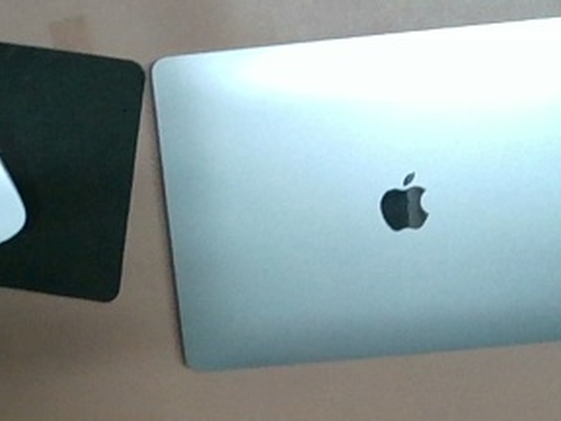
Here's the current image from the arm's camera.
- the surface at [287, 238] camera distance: 49.9 centimetres
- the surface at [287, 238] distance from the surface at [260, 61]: 11.5 centimetres
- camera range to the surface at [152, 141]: 48.8 centimetres
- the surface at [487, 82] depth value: 49.3 centimetres
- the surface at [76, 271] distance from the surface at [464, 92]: 27.7 centimetres
